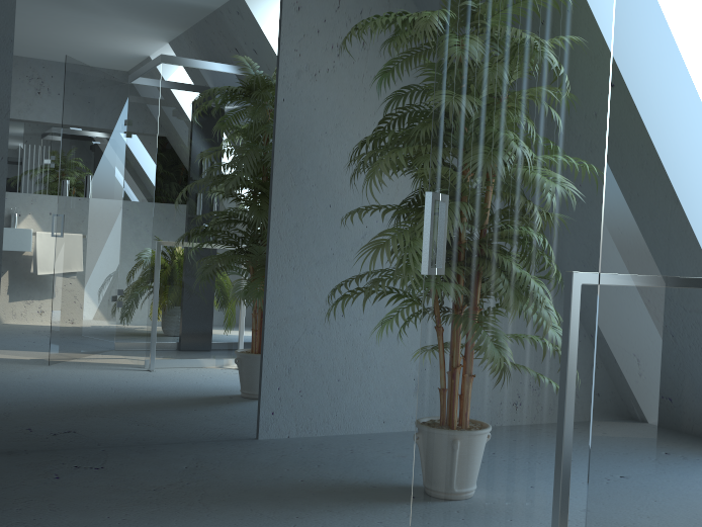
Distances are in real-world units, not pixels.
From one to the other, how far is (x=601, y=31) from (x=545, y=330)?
1.71ft

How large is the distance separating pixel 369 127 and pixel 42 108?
145 cm

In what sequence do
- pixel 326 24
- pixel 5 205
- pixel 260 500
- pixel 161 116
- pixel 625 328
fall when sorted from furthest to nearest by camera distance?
pixel 326 24 > pixel 161 116 > pixel 5 205 > pixel 260 500 > pixel 625 328

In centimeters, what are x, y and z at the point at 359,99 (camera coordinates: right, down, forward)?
(4, -78, 425)

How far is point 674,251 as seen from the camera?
4.71 feet

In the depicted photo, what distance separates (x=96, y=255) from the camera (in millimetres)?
3780

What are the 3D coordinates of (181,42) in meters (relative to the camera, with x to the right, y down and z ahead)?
(-0.72, -0.95, 3.89)

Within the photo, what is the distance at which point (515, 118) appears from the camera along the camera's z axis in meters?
1.57

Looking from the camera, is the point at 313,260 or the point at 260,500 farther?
the point at 313,260

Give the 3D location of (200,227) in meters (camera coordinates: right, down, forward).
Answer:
(-0.65, -0.16, 3.96)

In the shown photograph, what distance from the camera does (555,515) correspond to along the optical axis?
5.02ft

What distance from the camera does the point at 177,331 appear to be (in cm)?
394

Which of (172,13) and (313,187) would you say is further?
(313,187)

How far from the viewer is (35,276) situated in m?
3.68

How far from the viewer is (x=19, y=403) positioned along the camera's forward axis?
368 centimetres

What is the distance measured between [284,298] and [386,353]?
1.96ft

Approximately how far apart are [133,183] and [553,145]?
2.62 m

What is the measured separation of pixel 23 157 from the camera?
3.65m

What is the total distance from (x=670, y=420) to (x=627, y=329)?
0.16 meters

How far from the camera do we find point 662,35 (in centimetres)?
145

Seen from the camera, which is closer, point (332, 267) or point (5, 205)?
point (5, 205)

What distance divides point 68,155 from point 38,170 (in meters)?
0.13

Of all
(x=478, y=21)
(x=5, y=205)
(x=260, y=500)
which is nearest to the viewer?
(x=478, y=21)
